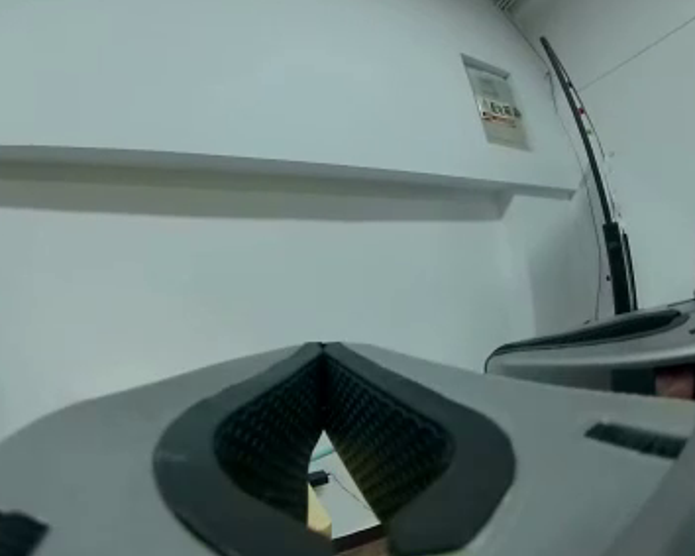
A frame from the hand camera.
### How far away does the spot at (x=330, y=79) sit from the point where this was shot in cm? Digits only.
95.1

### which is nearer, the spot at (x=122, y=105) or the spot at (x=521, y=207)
spot at (x=122, y=105)

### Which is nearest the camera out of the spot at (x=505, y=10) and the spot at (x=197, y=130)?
spot at (x=197, y=130)

